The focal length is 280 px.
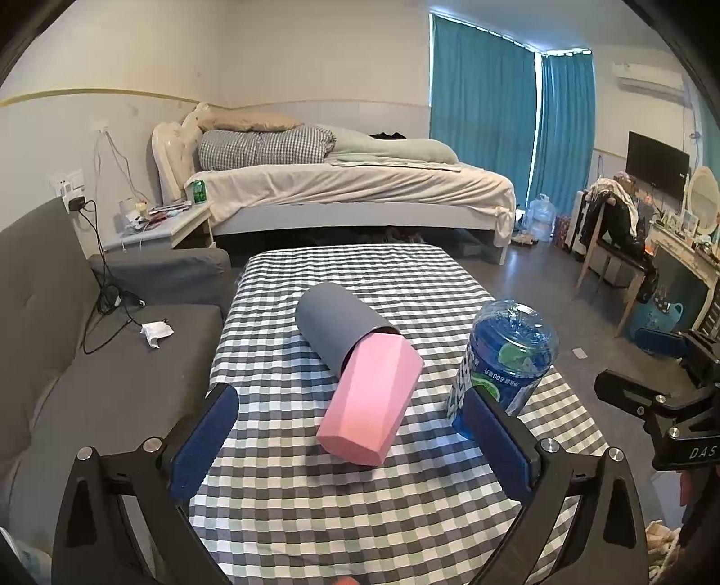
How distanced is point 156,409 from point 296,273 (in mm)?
399

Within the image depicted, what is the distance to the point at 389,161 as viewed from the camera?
5.531 feet

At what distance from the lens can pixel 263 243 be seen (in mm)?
1761

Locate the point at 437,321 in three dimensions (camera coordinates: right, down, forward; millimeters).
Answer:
(116, 17, 352)

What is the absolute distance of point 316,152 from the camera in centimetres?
141.1

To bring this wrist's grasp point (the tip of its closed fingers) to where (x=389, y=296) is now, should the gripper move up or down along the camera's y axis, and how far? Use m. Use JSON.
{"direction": "up", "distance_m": 0.052}

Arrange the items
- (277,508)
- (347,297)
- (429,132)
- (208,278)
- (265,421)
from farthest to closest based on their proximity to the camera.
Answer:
(429,132), (208,278), (347,297), (265,421), (277,508)

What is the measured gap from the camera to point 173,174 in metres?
1.187

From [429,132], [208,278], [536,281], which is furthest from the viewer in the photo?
[429,132]

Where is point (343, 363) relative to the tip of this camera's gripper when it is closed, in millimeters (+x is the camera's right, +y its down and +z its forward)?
(-5, 12, 103)

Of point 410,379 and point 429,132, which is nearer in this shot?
point 410,379

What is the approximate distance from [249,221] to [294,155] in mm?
459

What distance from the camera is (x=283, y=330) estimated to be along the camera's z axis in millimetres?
331

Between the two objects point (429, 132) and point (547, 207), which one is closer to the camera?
point (547, 207)

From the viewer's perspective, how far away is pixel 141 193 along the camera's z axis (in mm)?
1048

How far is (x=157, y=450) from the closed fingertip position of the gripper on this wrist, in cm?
9.1

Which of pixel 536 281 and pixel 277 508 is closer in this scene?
pixel 277 508

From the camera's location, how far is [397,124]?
242.9 cm

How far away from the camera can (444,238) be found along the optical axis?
189.3 cm

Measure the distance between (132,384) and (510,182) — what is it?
2.010 metres

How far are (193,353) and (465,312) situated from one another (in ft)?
1.937

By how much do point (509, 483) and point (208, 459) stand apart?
9.6cm

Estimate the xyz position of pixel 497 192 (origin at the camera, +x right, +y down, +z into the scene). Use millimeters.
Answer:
(901, -705, 1404)

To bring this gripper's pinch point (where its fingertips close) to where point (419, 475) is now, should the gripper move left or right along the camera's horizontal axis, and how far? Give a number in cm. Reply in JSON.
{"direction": "right", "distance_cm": 5.5}

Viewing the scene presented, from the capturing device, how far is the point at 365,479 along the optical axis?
0.604 feet

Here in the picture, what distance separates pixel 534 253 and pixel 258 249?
2.198 metres

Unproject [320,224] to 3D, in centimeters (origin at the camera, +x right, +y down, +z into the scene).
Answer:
(-16.0, -45.4, 144.5)
